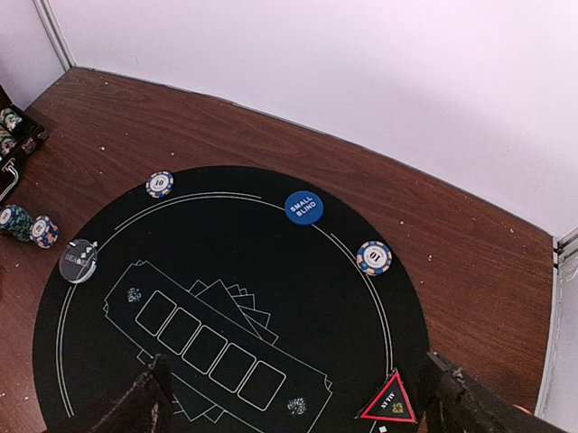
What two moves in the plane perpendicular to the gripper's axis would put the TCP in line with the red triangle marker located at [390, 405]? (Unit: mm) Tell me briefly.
Go 96 millimeters right and 194 millimeters down.

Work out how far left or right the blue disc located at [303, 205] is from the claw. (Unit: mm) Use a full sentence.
The off-center distance of the blue disc located at [303, 205] from the gripper centerline is 11 millimeters right.

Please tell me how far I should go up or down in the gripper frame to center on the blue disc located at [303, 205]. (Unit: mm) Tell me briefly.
It's 57 millimeters down.

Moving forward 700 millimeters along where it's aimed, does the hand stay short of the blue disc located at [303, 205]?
No.

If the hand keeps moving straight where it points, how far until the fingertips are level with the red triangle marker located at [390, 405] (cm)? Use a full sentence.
Along the tool axis, the red triangle marker located at [390, 405] sits beyond the tool tip by 9.7 centimeters.

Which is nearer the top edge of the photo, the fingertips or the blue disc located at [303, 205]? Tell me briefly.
The blue disc located at [303, 205] is closer to the top edge than the fingertips.

